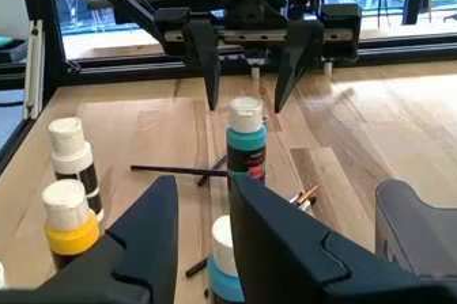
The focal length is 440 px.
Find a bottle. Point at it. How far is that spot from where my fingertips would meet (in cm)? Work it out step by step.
Where the fingertips would meet: pixel (210, 189), depth ≈ 10.9 cm
Bottle: pixel (70, 147), depth ≈ 35.7 cm
Forward = object depth - fingertip depth = 35.7 - 10.9 = 24.8 cm
Right of the fingertips ≈ -9.0 cm
Down from the fingertips ≈ 0.8 cm
Total distance = √(forward² + right² + down²) = √(24.8² + (-9.0)² + 0.8²) = 26.4 cm
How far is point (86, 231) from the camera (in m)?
0.280
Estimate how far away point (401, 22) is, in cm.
264.3
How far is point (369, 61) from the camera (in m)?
0.669
